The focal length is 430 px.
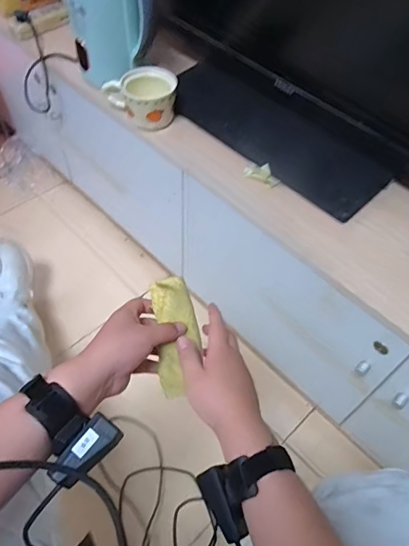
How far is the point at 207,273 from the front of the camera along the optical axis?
1056mm

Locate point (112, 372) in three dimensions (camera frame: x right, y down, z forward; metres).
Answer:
(-0.097, 0.104, 0.450)

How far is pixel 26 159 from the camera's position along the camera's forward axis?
144.4cm

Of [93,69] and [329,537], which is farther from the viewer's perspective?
[93,69]

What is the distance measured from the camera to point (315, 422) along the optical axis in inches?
38.71

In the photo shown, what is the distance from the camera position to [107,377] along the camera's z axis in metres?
0.448

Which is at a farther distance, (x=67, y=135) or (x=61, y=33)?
(x=67, y=135)

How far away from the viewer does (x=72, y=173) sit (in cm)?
132.4

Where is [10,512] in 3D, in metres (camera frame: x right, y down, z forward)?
(-0.213, 0.262, 0.472)

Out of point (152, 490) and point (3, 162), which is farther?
point (3, 162)

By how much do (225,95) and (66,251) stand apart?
2.225ft

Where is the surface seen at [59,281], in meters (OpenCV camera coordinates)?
(-0.431, 0.025, 1.275)

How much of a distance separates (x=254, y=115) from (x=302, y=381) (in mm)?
604

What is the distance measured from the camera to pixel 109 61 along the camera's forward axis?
0.872 m

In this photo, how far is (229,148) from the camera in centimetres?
81.9

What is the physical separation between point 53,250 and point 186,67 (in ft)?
2.155

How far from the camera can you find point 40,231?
1.307 meters

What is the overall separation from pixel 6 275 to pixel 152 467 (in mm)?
553

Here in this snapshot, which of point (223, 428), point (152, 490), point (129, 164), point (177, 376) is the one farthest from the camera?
point (129, 164)

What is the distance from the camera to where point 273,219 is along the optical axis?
29.68 inches

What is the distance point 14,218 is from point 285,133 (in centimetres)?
97.6

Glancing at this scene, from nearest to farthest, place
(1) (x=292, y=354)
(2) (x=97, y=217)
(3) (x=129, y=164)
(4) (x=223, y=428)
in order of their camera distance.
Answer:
(4) (x=223, y=428) < (1) (x=292, y=354) < (3) (x=129, y=164) < (2) (x=97, y=217)

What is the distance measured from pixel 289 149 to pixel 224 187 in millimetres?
143
